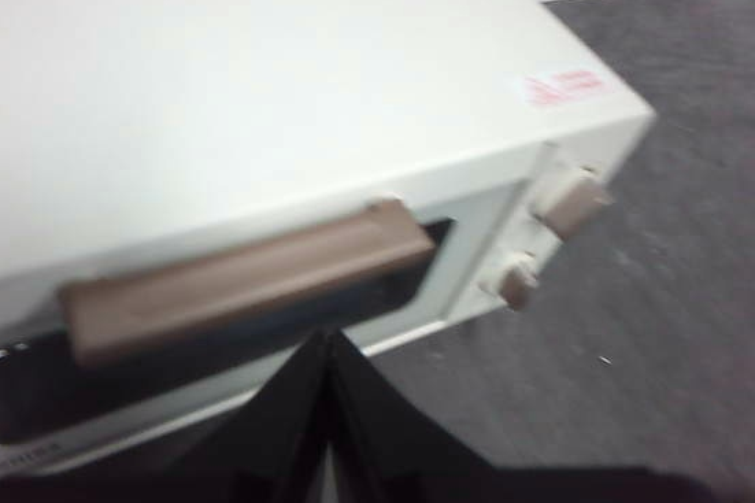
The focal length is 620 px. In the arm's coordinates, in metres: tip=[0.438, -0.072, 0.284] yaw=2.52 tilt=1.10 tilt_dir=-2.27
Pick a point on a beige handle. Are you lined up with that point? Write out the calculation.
Beige handle: at (119, 317)
Going straight down, the gripper lands at: (299, 487)
Gap right in the image: about -0.059 m
Gap up in the image: about 0.054 m
Image right, in the arm's axes = (cos(yaw), sin(yaw)) = (cos(2.52), sin(2.52)) = (-0.813, 0.582)
Image up, in the arm's axes = (-sin(yaw), cos(yaw)) = (-0.582, -0.813)
Move = gap right * image right + gap up * image up = -0.059 * (-0.813, 0.582) + 0.054 * (-0.582, -0.813) = (0.017, -0.078) m
Goal = tip + move = (0.438, -0.072) + (0.017, -0.078) = (0.455, -0.150) m
Length of the move = sqrt(0.017^2 + (-0.078)^2) = 0.080 m
Lined up (within 0.02 m)? 0.080 >= 0.02, so no
